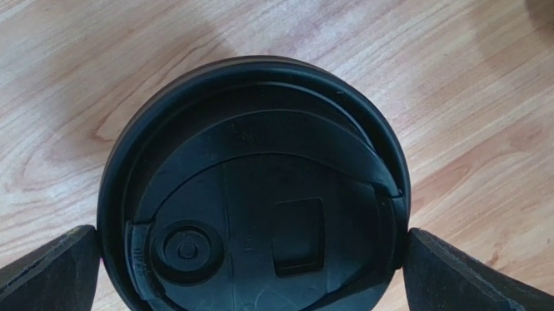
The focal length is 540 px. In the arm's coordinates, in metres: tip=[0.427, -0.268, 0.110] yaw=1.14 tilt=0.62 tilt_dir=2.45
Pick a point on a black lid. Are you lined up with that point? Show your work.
Black lid: at (255, 195)
Going straight down, the gripper lands at: (250, 243)
Error right in the picture ≈ -0.002 m
Error up in the picture ≈ 0.018 m
Picture right, in the arm's axes = (cos(yaw), sin(yaw)) = (cos(1.14), sin(1.14)) = (0.418, 0.909)
Picture up, in the arm's axes = (-sin(yaw), cos(yaw)) = (-0.909, 0.418)
Move = error right * picture right + error up * picture up = -0.002 * (0.418, 0.909) + 0.018 * (-0.909, 0.418) = (-0.017, 0.006) m
Target = tip + move = (0.427, -0.268) + (-0.017, 0.006) = (0.410, -0.262) m
Distance to move = sqrt((-0.017)^2 + 0.006^2) = 0.018 m
Lined up (within 0.02 m)? 0.018 < 0.02, so yes
